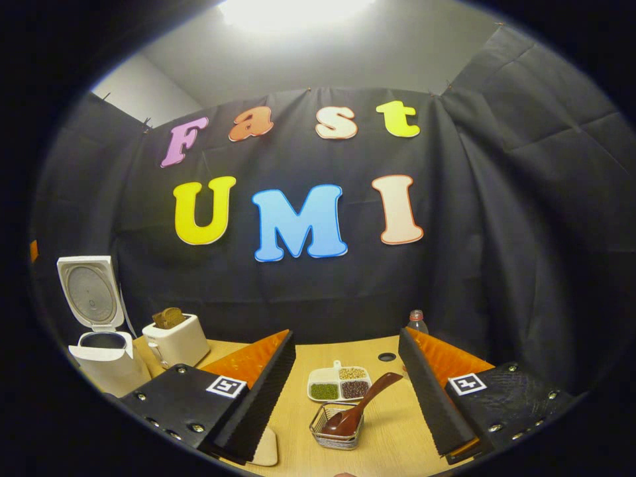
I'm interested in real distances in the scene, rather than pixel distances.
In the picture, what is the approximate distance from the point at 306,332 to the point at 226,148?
1051 mm

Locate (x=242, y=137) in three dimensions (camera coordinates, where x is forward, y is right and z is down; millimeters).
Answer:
(922, -403, -580)

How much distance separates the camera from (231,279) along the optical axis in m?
0.837

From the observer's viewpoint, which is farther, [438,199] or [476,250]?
[438,199]

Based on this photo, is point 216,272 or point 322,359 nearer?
point 322,359

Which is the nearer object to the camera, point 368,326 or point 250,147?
point 368,326

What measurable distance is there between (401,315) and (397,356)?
0.843ft

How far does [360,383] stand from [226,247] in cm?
76.0

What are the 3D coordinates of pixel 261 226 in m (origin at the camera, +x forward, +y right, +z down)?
(0.853, -0.234, -0.054)

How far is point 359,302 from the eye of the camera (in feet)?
2.561

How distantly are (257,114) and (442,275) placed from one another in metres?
1.267

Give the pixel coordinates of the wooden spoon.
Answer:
(355, 413)

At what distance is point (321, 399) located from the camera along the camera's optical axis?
13.91 inches

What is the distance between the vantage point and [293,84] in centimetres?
104.2

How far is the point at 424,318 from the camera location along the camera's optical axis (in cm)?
74.8

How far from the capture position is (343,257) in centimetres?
80.8

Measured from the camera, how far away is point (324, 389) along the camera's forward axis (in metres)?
0.394

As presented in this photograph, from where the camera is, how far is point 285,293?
81.5 centimetres

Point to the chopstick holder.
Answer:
(336, 435)
